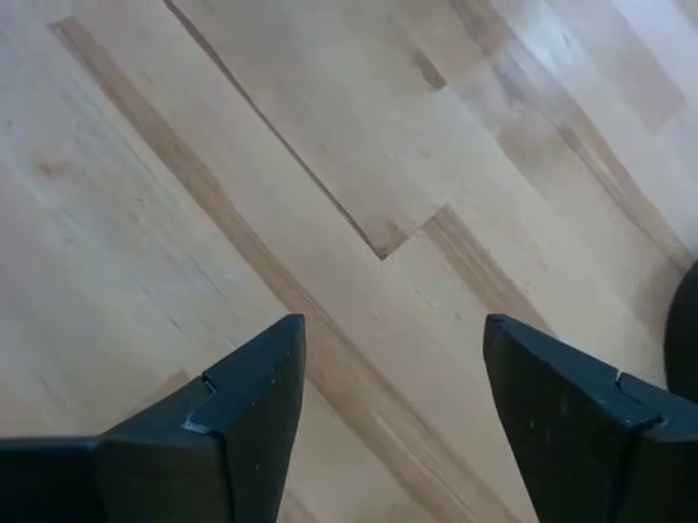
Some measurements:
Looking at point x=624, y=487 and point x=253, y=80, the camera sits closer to point x=624, y=487.
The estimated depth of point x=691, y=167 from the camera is 267 mm.
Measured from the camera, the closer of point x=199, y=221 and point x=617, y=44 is point x=199, y=221.
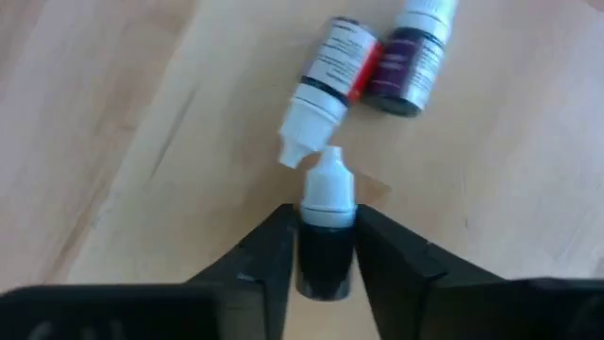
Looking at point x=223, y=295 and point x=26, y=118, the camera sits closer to point x=223, y=295.
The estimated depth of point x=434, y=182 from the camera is 110 mm.
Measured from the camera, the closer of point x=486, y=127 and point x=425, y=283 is point x=425, y=283.
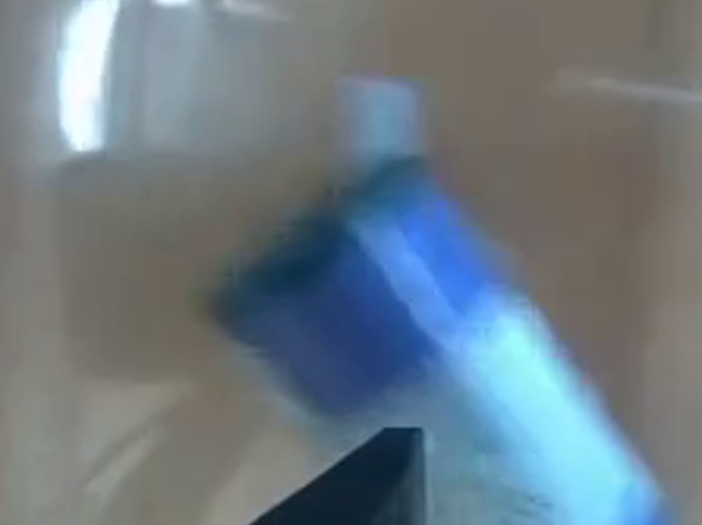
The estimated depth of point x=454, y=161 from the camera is 160 mm.
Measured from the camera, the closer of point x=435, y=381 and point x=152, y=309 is point x=435, y=381.
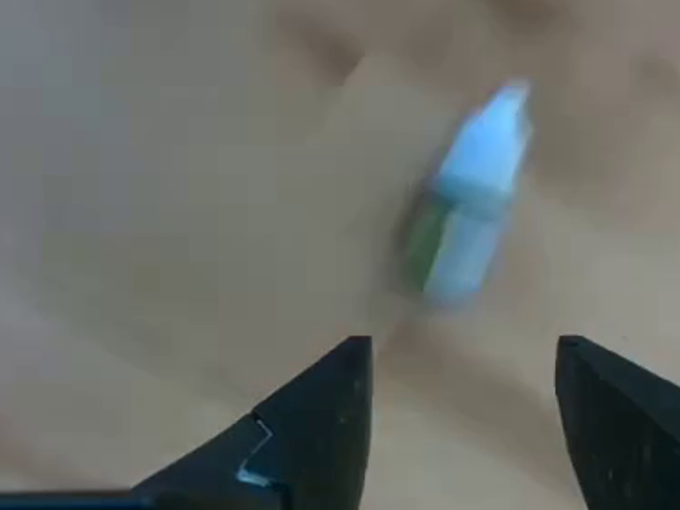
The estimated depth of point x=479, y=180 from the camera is 127 mm.
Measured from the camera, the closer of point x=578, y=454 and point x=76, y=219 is point x=578, y=454.
